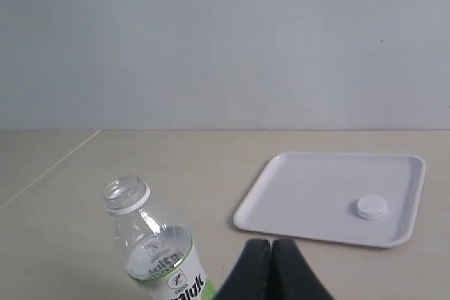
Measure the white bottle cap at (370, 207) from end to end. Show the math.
True size ~ 3.9 cm
Endpoints: (357, 207), (387, 207)
Apparent size = 387 - 357 = 30 px
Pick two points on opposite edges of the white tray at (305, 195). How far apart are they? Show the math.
True size ~ 25.7 cm
Endpoints: (253, 184), (418, 204)
Apparent size = sqrt((418 - 253)**2 + (204 - 184)**2) = 166 px
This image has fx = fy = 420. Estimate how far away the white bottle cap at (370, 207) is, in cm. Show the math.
Distance = focal length * true size / apparent size = 420 * 3.9 / 30 = 54.6 cm
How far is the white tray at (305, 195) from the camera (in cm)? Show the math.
Distance = focal length * true size / apparent size = 420 * 25.7 / 166 = 65.0 cm
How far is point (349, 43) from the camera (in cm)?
67.6
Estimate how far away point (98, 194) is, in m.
0.80
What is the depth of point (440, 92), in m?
0.67
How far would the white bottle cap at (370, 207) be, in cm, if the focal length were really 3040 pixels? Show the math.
Distance = focal length * true size / apparent size = 3040 * 3.9 / 30 = 395.2 cm
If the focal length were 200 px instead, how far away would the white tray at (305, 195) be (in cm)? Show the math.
Distance = focal length * true size / apparent size = 200 * 25.7 / 166 = 31.0 cm
